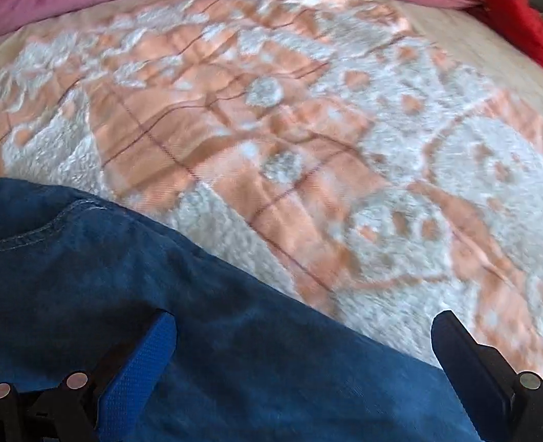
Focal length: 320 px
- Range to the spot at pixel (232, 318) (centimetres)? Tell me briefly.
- Along the camera's viewing axis, the spot at pixel (232, 318) is 10.8 centimetres out.
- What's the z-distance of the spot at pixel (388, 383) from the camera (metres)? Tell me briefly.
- The depth of the spot at pixel (388, 383) is 0.101 metres.
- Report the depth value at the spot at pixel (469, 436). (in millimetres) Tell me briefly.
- In this image, the depth of the spot at pixel (469, 436) is roughly 90 millimetres.
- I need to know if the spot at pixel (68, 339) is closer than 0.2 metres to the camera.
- Yes
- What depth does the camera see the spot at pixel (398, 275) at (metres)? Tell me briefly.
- The distance from the camera to the spot at pixel (398, 275) is 0.138 metres.
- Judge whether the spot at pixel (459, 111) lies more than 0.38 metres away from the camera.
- No
